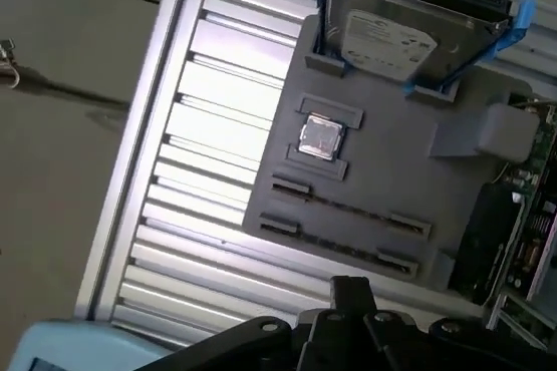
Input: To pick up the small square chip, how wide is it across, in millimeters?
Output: 35
